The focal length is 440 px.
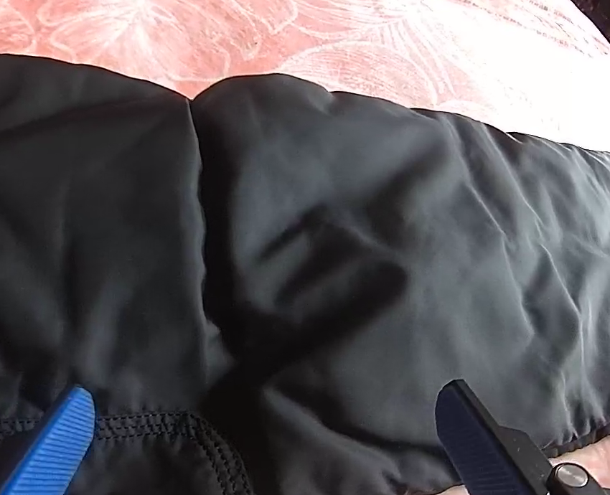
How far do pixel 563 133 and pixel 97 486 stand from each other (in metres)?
0.430

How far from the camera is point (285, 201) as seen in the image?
0.544ft

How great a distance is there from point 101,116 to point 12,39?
0.484ft

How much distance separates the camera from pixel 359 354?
0.147 metres

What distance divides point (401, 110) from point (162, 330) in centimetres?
15.7

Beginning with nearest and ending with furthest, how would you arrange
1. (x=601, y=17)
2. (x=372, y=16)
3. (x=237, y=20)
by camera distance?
(x=237, y=20)
(x=372, y=16)
(x=601, y=17)

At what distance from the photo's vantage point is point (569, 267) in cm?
20.6

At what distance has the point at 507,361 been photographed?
167mm

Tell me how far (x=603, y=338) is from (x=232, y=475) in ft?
0.662

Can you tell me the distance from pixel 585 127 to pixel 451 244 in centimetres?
32.9

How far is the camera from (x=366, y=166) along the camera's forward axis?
0.186 m

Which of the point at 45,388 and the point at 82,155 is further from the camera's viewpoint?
the point at 82,155

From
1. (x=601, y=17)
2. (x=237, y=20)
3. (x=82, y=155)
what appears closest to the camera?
(x=82, y=155)

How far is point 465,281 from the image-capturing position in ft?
0.567

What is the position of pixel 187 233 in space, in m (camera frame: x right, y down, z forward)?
(-0.041, -0.005, 0.152)

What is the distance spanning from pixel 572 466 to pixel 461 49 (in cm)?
38.2

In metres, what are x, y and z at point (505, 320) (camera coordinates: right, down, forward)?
(0.087, 0.031, 0.174)

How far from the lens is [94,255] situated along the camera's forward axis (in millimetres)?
141

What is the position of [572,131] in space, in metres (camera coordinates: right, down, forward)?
(0.261, -0.112, 0.359)

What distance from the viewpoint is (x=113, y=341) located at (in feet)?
0.434

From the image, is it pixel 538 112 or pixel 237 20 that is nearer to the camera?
pixel 237 20

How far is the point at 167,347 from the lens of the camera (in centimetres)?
13.9

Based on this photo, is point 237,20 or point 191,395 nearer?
point 191,395
